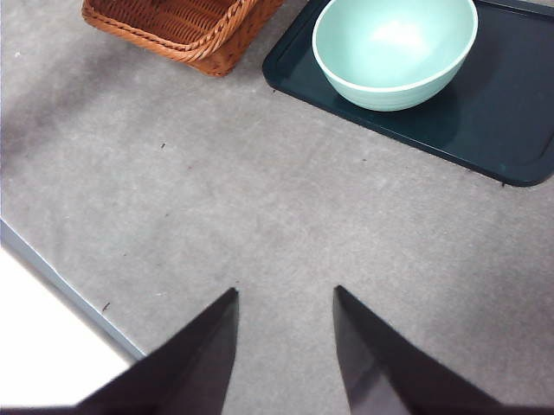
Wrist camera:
To align with the gripper, the dark tray seen at (x=489, y=123) must be shifted in the image frame to the left.
Horizontally, the bowl seen at (x=387, y=54) falls on this side of the gripper in the photo: right
In image terms, the vertical direction the bowl seen at (x=387, y=54) must move to reach the dark tray seen at (x=489, y=123) is down.
